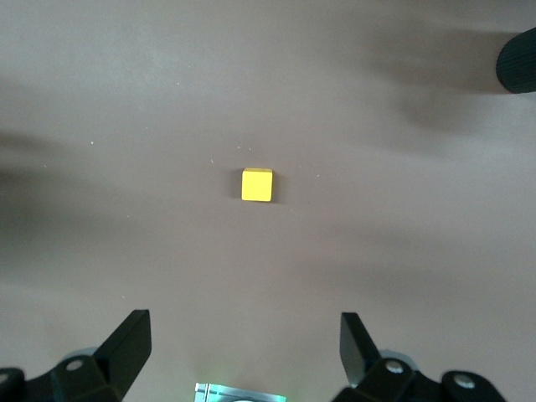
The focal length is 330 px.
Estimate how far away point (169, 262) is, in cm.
63.2
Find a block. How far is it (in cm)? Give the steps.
Position in the image: (257, 184)
Endpoints: (256, 201), (257, 168)
Size in the image = √((257 − 256)² + (201 − 168)²) = 33 px
Real size ≈ 5.6 cm
Distance = focal length × real size ÷ size in the image = 330 × 5.6 ÷ 33 = 56.0 cm
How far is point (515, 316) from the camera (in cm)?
64.3
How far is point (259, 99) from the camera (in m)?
0.560
